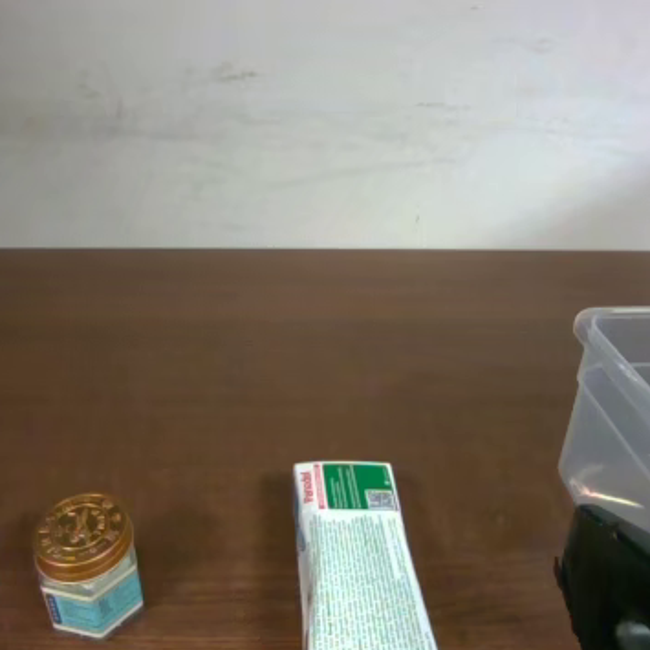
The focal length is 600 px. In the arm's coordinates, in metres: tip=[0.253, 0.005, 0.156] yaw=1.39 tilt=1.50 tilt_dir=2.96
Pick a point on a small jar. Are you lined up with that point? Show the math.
Small jar: pixel (86, 559)
Going straight down, the gripper lands: below the image
Offset right in the image ≈ -0.075 m
Offset up in the image ≈ 0.092 m
Image right, in the arm's axes = (cos(yaw), sin(yaw)) = (cos(1.39), sin(1.39)) = (0.180, 0.984)
Image up, in the arm's axes = (-sin(yaw), cos(yaw)) = (-0.984, 0.180)
Move = offset right * image right + offset up * image up = -0.075 * (0.180, 0.984) + 0.092 * (-0.984, 0.180) = (-0.104, -0.057) m
Target = tip + move = (0.253, 0.005) + (-0.104, -0.057) = (0.149, -0.052) m
Length of the move = sqrt((-0.104)^2 + (-0.057)^2) = 0.119 m
Lined up (within 0.02 m)? 0.119 >= 0.02, so no
